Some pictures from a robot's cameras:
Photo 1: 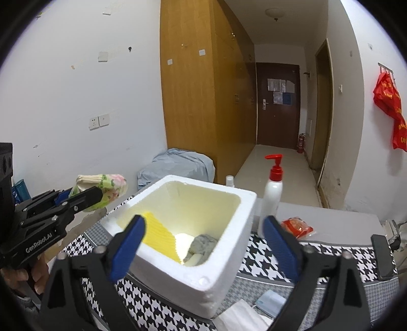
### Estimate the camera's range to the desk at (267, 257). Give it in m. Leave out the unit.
0.286

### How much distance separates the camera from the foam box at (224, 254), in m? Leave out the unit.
0.140

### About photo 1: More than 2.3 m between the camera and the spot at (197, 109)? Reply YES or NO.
NO

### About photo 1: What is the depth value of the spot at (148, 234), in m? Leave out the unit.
0.232

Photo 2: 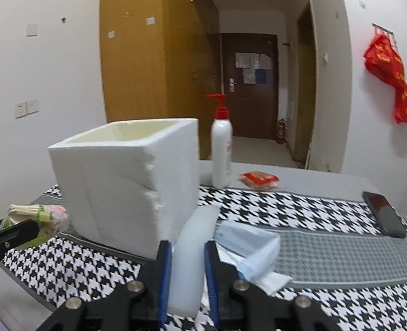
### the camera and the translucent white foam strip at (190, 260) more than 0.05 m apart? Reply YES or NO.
YES

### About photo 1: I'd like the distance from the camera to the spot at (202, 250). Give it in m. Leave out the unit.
0.270

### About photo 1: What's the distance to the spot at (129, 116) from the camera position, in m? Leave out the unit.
1.163

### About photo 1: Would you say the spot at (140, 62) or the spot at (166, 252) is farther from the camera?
spot at (140, 62)

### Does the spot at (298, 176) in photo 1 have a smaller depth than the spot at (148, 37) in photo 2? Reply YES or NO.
NO

